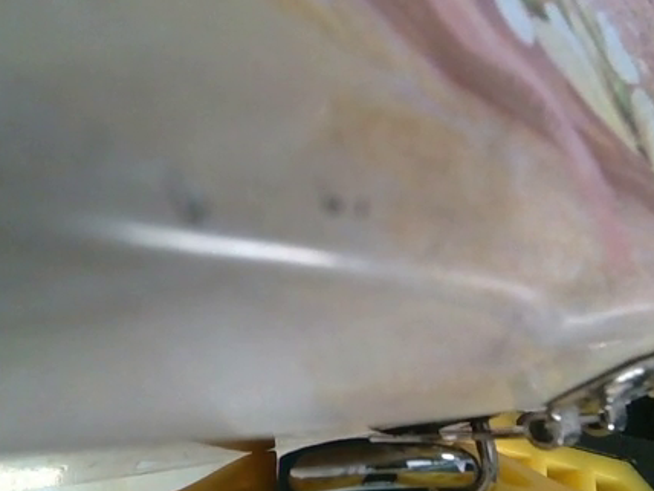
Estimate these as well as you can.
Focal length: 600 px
Q1. Depth to the point at [272, 467], please.
[1] 40 mm
[2] 83 mm
A1. [2]

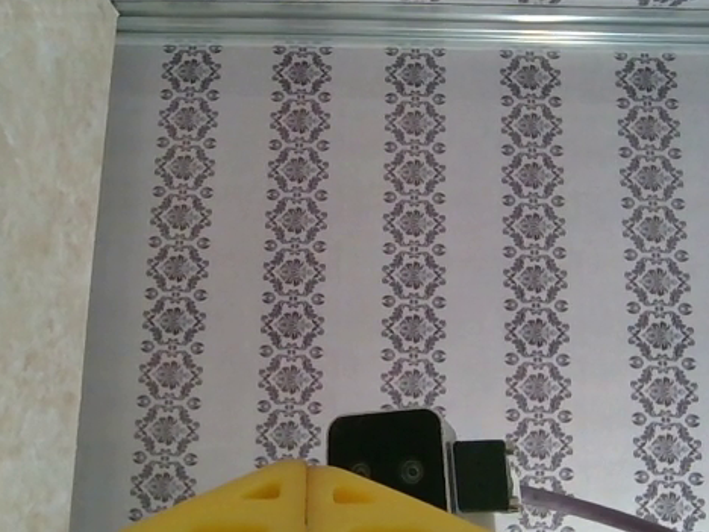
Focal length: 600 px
Q2. Depth to the point at [521, 262], please.
[1] 1024 mm
[2] 459 mm
[3] 686 mm
[4] 307 mm
A2. [3]

